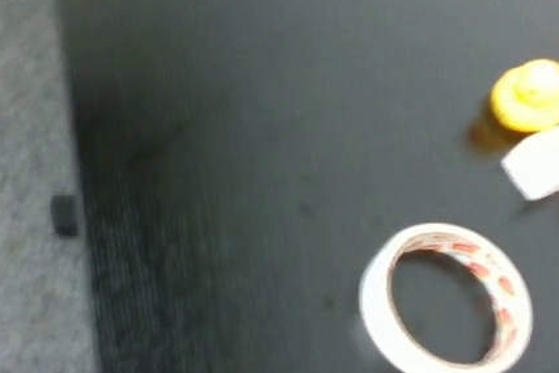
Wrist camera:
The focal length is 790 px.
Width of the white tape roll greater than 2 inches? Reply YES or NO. YES
